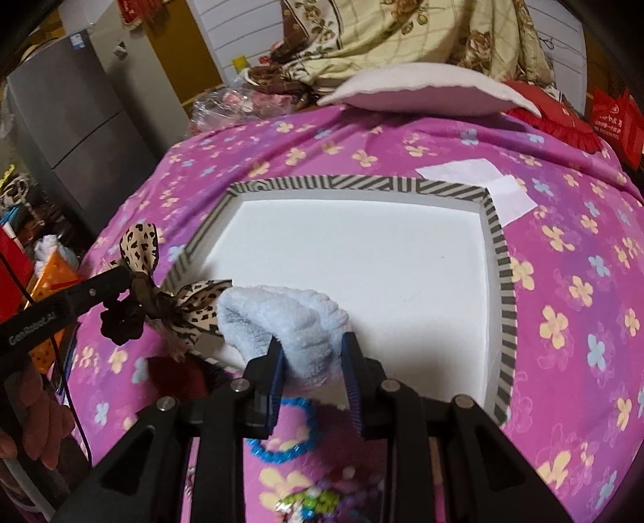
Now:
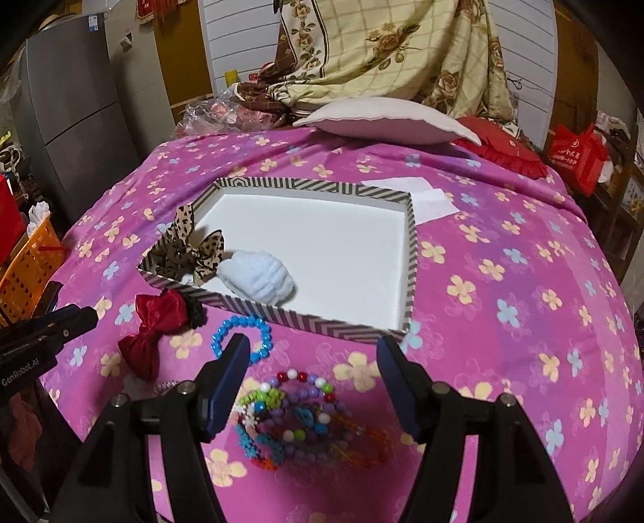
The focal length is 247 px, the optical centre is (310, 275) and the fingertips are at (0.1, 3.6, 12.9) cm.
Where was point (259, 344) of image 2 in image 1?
[304, 430]
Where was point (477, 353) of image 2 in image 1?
[563, 415]
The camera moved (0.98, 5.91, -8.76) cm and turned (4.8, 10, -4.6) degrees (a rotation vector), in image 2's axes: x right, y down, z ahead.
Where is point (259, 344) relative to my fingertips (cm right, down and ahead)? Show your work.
Same point in image 1: (304, 430)
Lens distortion: too large to triangulate
Estimated depth ≈ 23.3 cm
Right of the camera ≈ -5.1 cm
Down from the camera ≈ 6.8 cm
Offset = (right, down, depth) - fingertips = (-5.1, 6.8, 23.3) - (0.1, 3.6, 12.9) = (-5.2, 3.2, 10.4) cm
Between the fingers? no
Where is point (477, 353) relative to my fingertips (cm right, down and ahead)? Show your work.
Same point in image 1: (563, 415)
Lens distortion: too large to triangulate
Estimated depth ≈ 20.0 cm
Right of the camera ≈ 17.0 cm
Down from the camera ≈ 8.0 cm
Offset = (right, down, depth) - fingertips = (17.0, 8.0, 20.0) - (0.1, 3.6, 12.9) = (16.9, 4.4, 7.1) cm
Between the fingers? no
